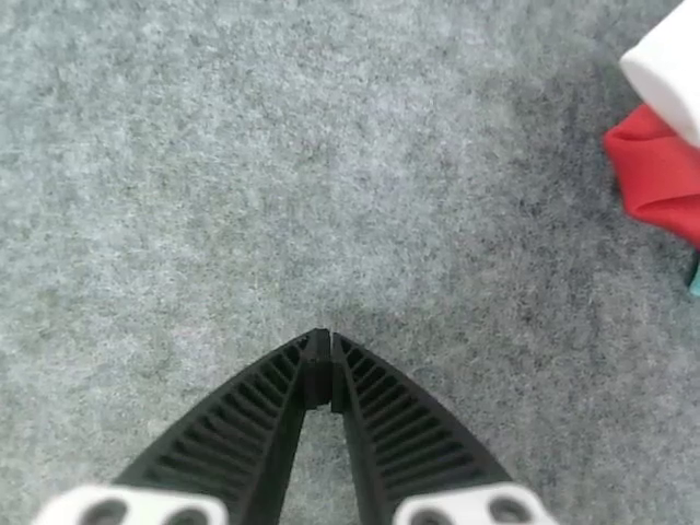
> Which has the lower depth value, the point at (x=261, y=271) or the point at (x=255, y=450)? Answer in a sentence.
The nearer one is the point at (x=255, y=450).
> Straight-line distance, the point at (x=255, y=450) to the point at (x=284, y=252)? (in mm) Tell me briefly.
Just about 61 mm.
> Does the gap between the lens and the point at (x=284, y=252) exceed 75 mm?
Yep.
